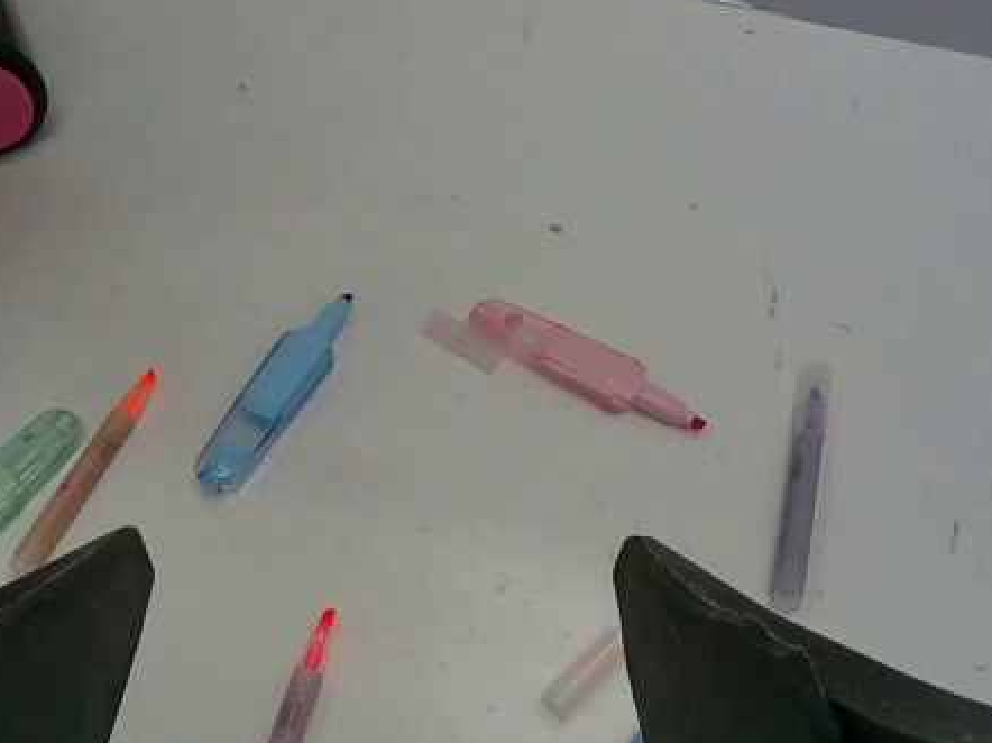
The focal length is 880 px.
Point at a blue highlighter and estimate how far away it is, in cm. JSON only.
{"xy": [268, 396], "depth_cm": 38.4}
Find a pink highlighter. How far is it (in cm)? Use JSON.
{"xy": [584, 367], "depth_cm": 39.1}
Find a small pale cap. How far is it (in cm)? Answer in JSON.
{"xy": [582, 670], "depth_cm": 33.2}
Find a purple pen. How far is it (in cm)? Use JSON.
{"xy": [797, 492], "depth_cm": 36.5}
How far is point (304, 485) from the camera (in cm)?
37.5
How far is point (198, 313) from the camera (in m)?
0.424
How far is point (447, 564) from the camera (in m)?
0.355
